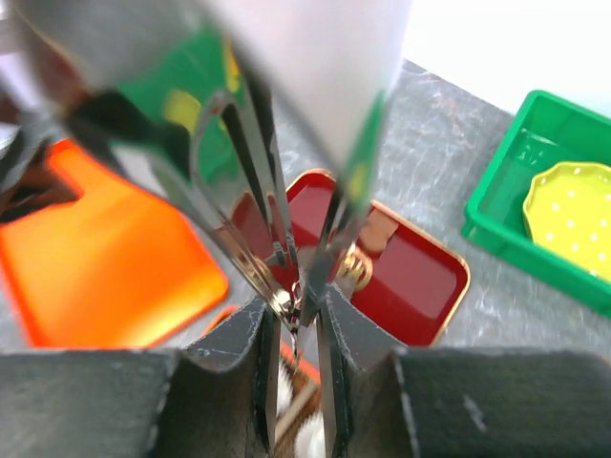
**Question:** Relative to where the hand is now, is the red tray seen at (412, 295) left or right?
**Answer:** From what I can see, right.

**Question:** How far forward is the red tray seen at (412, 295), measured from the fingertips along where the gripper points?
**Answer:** Approximately 5.4 inches.

